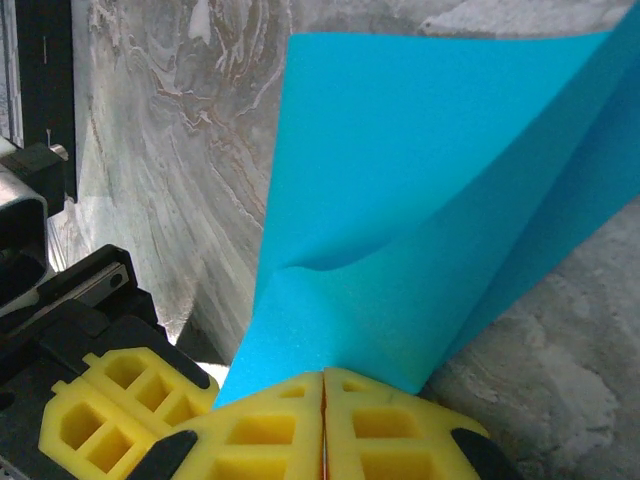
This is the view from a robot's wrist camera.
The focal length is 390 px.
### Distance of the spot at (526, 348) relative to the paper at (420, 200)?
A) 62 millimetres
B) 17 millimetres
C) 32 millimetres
C) 32 millimetres

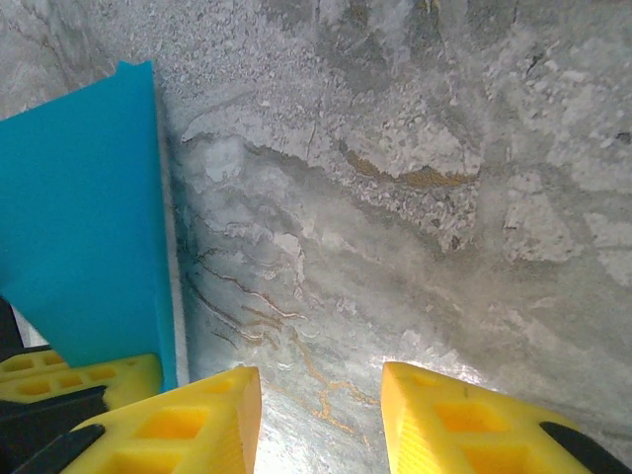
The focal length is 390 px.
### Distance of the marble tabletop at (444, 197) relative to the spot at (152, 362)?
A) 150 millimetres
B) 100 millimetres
A) 150 millimetres

